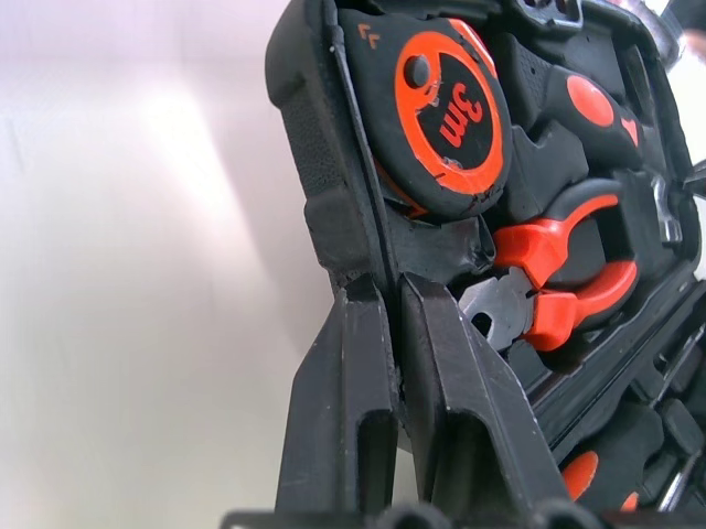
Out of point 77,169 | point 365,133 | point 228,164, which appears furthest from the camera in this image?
point 228,164

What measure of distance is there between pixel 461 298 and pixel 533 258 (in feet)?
0.107

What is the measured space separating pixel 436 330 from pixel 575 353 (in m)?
0.098

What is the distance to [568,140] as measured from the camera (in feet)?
0.493

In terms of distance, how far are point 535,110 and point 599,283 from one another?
0.225 ft

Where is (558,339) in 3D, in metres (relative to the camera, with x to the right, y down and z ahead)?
(0.065, 0.023, 0.138)

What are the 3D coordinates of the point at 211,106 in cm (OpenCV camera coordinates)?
(-6.0, -6.9, 18.5)

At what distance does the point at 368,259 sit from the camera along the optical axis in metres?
0.093

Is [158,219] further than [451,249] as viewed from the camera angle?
Yes

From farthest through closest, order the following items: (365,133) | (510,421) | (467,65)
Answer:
1. (467,65)
2. (365,133)
3. (510,421)

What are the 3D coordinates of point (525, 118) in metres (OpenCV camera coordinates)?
(0.056, -0.048, 0.140)

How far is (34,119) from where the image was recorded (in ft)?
0.488

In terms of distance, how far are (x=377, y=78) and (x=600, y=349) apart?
0.391 feet

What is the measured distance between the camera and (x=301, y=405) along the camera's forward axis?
0.207 ft

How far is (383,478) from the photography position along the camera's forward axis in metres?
0.062

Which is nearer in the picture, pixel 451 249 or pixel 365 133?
pixel 365 133

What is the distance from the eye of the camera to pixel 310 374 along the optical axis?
0.068 meters

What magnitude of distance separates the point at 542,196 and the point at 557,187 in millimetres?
10

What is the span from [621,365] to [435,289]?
0.114 m

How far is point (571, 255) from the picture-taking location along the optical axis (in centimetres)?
15.5

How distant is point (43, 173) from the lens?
5.56 inches

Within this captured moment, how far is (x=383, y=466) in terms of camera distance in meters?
0.062
